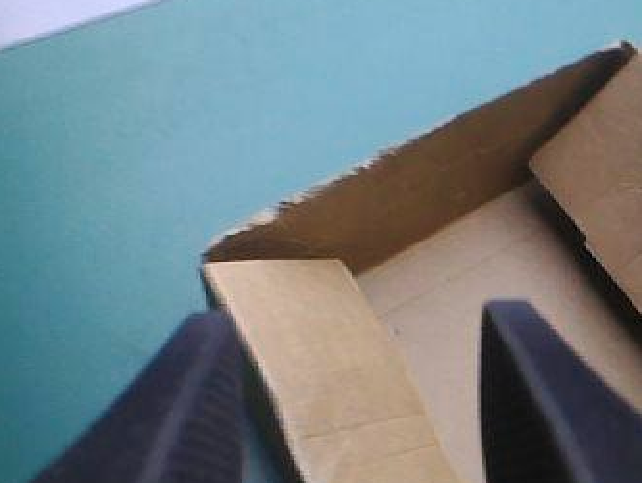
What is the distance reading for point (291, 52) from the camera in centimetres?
65.4

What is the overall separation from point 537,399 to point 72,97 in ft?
1.916

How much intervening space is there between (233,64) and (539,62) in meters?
0.213

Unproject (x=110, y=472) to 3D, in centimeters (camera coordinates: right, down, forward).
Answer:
(-1.8, 1.9, 8.4)

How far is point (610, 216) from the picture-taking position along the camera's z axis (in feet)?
1.755

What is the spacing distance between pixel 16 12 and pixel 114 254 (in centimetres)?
142.1

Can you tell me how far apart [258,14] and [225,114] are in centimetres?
9.1

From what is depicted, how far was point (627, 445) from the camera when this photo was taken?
0.085 m

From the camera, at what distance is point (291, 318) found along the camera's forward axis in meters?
0.469

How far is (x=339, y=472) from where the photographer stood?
1.412 feet

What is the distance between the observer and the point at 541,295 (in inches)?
22.30

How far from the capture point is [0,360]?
549 millimetres

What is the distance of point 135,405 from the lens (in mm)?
96

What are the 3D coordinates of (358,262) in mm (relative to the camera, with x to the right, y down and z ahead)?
(22, 12, 559)

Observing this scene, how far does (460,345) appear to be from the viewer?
553mm

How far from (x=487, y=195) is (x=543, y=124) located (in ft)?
0.196

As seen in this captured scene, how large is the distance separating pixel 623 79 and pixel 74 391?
35.1cm

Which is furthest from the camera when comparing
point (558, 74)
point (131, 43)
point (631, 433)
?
point (131, 43)

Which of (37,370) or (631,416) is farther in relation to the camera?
(37,370)

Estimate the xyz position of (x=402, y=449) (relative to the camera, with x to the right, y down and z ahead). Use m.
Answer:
(0.039, 0.098, 0.467)

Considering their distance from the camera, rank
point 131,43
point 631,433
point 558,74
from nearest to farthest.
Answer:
point 631,433 → point 558,74 → point 131,43

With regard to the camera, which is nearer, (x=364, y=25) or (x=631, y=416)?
(x=631, y=416)

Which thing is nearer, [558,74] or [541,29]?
[558,74]
